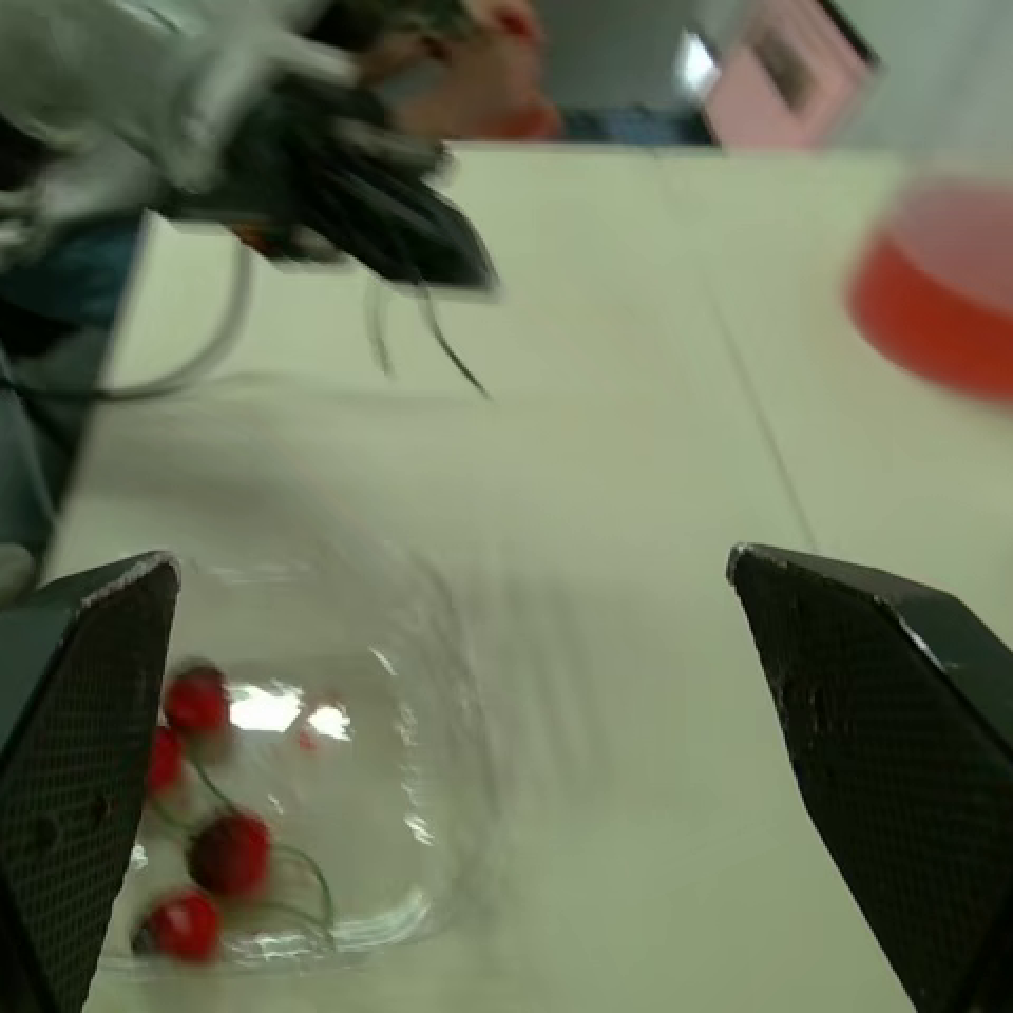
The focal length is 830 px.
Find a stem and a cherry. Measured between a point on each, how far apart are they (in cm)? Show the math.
Stem: at (326, 891), depth ≈ 31.3 cm
Cherry: at (231, 849), depth ≈ 30.4 cm
Gap in the image plane ≈ 4.0 cm
Depth gap = 31.3 - 30.4 = 0.9 cm
Total distance = √(gap in the image plane² + depth gap²) = √(4.0² + 0.9²) = 4.1 cm
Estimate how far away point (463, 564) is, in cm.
40.9
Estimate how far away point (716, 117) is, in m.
1.059
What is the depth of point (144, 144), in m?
0.286
